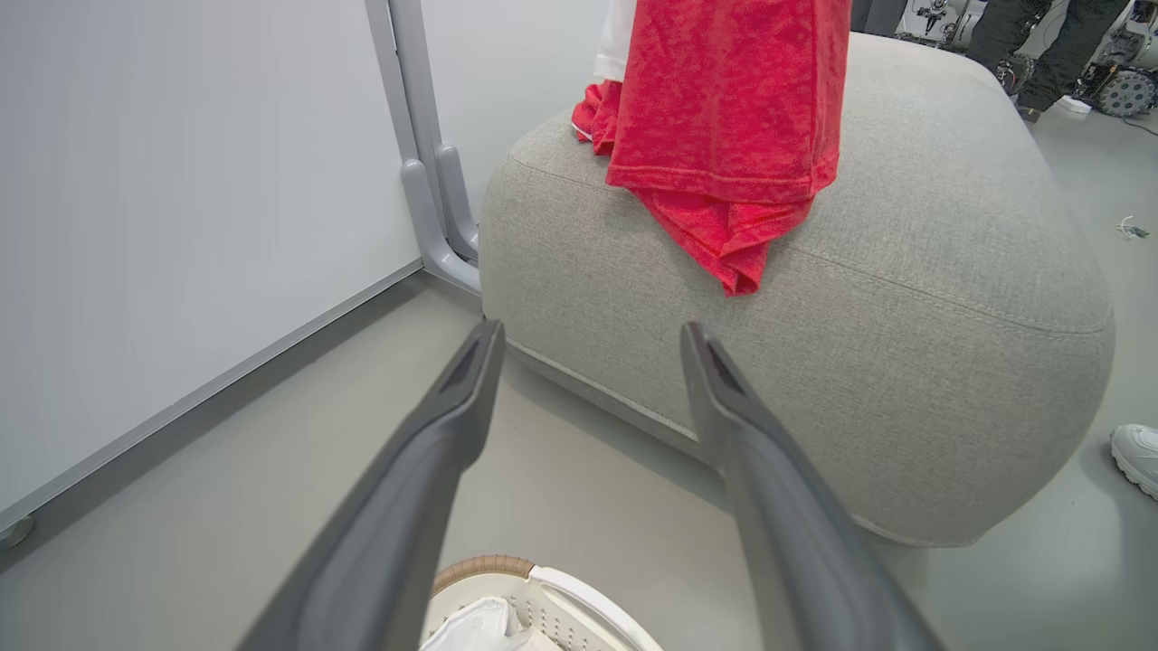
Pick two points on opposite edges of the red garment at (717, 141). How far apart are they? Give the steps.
Physical size ≈ 23.0 cm
Edges: (577, 130), (837, 151)
Size in pixels = √((837 - 577)² + (151 - 130)²) = 261 px
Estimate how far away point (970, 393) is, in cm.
30.2
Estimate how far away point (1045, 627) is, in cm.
43.6
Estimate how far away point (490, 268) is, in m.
0.509
